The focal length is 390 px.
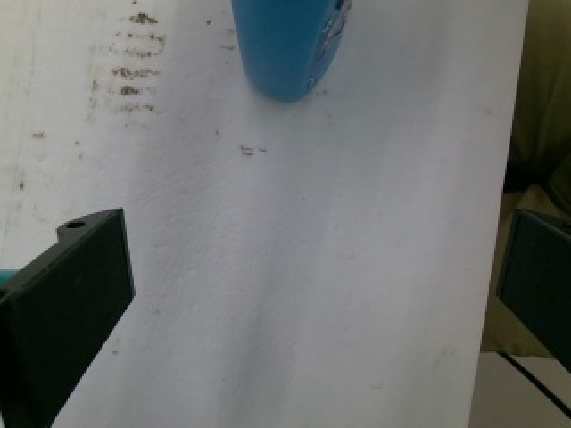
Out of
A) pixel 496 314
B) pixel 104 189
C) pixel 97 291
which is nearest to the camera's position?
pixel 97 291

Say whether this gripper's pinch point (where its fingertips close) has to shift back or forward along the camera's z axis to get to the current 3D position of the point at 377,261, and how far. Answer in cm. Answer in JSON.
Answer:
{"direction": "forward", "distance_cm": 12.0}

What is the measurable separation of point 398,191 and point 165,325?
16.1 centimetres

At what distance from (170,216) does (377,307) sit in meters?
0.135

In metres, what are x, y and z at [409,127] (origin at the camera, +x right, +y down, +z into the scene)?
(0.076, -0.053, 0.237)

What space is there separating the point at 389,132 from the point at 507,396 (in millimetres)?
819

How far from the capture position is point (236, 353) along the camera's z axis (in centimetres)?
22.7

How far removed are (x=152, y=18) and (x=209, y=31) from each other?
0.117ft

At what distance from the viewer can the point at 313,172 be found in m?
0.233

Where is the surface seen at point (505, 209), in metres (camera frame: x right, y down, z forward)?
(0.223, -0.005, 0.394)

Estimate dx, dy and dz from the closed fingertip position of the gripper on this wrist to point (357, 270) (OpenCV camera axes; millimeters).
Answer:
(34, 27, 119)

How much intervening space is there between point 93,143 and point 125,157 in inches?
0.83

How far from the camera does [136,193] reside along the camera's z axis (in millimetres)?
228

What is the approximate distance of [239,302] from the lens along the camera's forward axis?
0.749 ft

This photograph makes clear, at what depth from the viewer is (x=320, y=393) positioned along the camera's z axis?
0.229 metres

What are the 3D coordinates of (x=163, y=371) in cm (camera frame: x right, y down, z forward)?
(-7.2, 9.3, 22.5)

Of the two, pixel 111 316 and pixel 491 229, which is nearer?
pixel 111 316

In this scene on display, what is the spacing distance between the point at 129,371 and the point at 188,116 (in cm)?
15.5

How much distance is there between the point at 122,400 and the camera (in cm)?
22.4

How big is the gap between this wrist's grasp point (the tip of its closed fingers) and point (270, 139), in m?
0.131

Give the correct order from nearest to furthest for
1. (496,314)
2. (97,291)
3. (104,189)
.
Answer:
1. (97,291)
2. (104,189)
3. (496,314)

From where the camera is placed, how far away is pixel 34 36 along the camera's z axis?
9.00 inches

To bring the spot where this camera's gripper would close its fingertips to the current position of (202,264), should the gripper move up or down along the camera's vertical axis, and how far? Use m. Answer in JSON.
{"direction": "down", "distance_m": 0.024}

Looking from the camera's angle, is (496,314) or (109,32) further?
(496,314)

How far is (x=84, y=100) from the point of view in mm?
228

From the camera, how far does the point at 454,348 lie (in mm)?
232

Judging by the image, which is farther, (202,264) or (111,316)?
(202,264)
